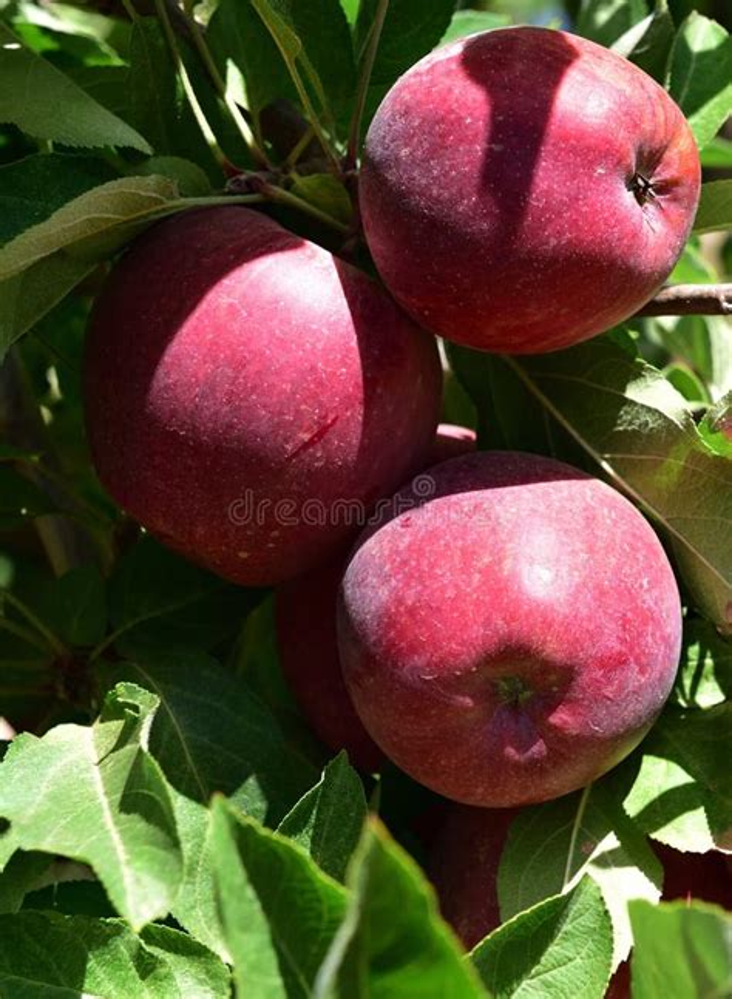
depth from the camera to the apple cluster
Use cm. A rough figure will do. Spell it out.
forty-seven centimetres
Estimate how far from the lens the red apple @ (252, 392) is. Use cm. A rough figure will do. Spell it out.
forty-six centimetres
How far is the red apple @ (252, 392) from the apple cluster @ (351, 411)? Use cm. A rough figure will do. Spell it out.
two centimetres
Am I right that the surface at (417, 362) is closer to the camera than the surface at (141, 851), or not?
nope
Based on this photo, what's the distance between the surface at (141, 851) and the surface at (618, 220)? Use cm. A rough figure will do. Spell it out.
sixteen centimetres
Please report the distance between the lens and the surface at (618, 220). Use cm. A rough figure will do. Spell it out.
forty-five centimetres
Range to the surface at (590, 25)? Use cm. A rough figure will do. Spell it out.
fifty-seven centimetres
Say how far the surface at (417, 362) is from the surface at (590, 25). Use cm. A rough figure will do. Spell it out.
thirteen centimetres
